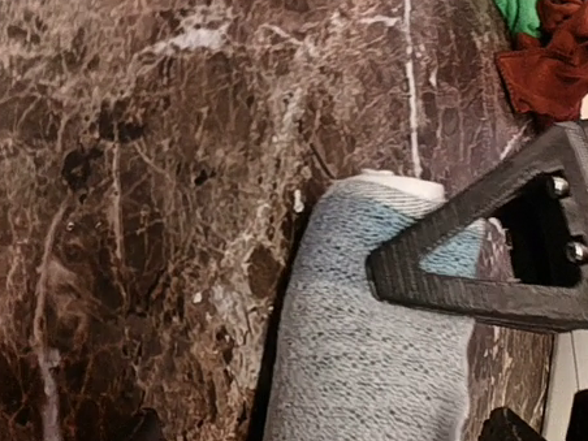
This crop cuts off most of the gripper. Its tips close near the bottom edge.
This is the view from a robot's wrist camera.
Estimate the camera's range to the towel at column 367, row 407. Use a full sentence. From the viewpoint of this photo, the towel at column 367, row 407 is 4.3 inches away.
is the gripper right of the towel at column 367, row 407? Nope
